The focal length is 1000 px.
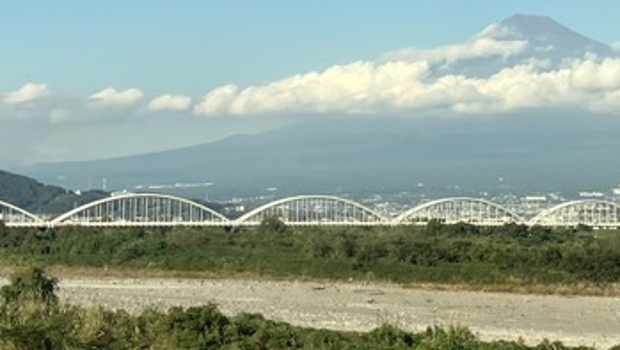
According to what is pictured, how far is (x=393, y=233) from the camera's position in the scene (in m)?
78.3

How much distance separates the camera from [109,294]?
168 feet

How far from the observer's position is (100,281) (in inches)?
2397

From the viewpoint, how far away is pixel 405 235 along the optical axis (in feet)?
247

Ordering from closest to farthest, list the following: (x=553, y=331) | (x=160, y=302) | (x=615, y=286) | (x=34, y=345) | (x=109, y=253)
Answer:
1. (x=34, y=345)
2. (x=553, y=331)
3. (x=160, y=302)
4. (x=615, y=286)
5. (x=109, y=253)

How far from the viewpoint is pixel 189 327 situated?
25584 mm

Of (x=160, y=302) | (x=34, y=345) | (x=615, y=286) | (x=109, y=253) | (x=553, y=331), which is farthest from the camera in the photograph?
(x=109, y=253)

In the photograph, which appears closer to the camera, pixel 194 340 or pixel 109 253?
pixel 194 340

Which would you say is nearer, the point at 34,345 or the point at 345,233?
the point at 34,345

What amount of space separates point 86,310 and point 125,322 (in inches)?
140

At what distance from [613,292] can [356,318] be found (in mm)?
19726

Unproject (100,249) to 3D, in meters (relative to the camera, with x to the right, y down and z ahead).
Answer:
(-15.75, 5.63, 74.55)

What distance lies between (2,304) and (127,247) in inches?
1751

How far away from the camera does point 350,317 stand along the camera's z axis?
40484 mm

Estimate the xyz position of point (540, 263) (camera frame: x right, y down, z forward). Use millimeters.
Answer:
(13273, 5088, 59585)

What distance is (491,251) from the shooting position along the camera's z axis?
63626 mm

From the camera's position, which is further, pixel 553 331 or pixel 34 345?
pixel 553 331

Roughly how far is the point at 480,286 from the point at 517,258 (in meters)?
5.20

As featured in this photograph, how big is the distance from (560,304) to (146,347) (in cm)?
2878

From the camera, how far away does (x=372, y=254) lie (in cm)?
6579

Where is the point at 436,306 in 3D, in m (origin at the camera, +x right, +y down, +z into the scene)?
(5.71, 5.99, 46.89)

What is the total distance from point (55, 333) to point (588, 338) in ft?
64.0

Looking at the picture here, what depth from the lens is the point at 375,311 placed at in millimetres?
43229
